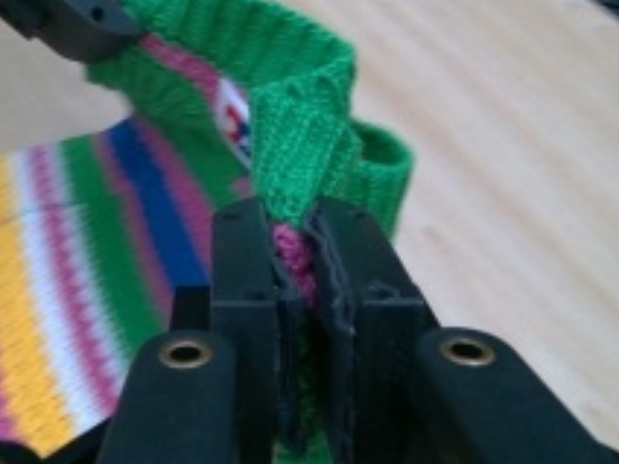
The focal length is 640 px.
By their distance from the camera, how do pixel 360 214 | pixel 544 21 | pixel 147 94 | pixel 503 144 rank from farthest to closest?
1. pixel 544 21
2. pixel 503 144
3. pixel 147 94
4. pixel 360 214

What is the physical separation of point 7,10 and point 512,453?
132mm

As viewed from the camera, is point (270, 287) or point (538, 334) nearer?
point (270, 287)

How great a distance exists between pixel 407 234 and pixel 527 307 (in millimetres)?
46

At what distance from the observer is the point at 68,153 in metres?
0.21

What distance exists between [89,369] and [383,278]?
124mm

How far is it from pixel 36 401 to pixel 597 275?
0.636 ft

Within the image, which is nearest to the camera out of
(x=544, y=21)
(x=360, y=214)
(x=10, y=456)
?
(x=10, y=456)

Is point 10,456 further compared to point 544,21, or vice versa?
point 544,21

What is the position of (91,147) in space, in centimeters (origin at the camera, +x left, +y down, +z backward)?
(7.8, -3.0, -21.9)

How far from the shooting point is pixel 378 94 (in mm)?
271

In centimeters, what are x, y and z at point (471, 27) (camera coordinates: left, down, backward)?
(-7.6, -9.8, -31.1)

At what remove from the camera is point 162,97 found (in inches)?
5.88

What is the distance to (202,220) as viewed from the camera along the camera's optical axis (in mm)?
209

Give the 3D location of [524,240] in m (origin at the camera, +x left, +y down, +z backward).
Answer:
(-0.077, 0.003, -0.243)

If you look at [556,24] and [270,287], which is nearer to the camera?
[270,287]

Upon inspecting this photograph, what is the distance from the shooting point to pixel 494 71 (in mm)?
296

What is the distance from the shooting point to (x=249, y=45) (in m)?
0.13

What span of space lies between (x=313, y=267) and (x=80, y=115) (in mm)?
172

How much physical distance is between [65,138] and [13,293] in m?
0.07

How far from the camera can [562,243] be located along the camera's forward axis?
0.25 meters

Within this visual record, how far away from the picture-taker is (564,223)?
0.25m

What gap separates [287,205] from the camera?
0.319 feet
